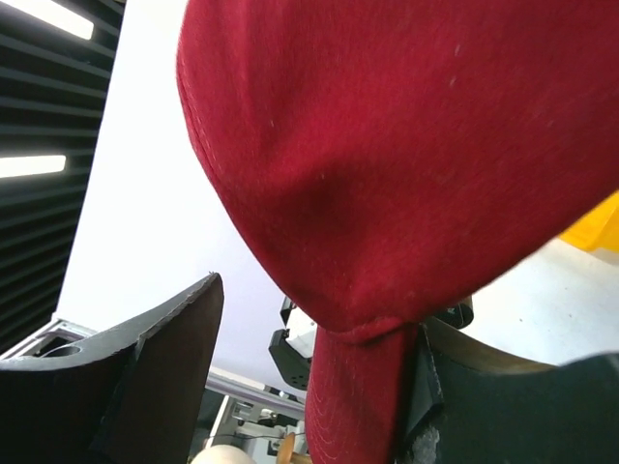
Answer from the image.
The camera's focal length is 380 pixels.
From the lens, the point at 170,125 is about 89.6 centimetres away.
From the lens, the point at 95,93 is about 270.0 centimetres away.
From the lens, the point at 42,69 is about 216.5 centimetres away.
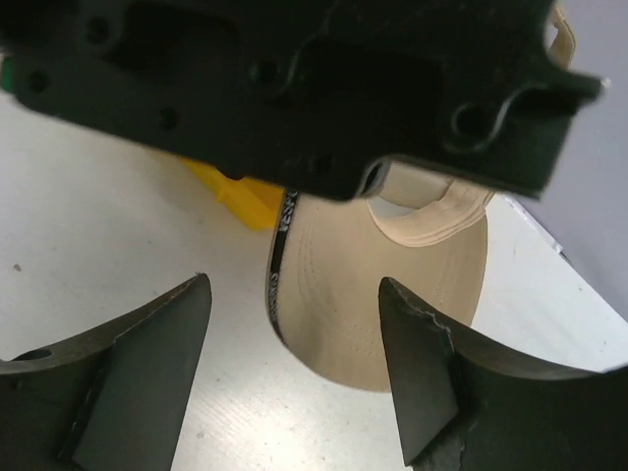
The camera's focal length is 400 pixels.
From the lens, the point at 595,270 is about 62.9 centimetres away.
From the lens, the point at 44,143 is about 35.8 centimetres away.
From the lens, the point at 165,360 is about 10.3 centimetres away.
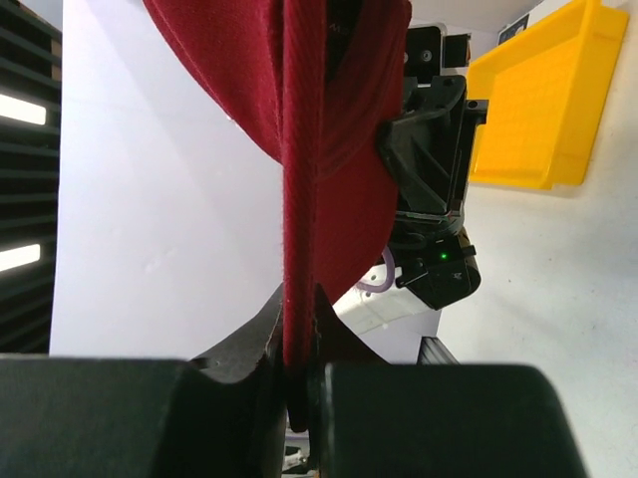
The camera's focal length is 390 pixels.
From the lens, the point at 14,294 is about 255.5 centimetres away.
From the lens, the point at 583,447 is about 46.0 centimetres away.
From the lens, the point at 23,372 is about 3.3 centimetres away.
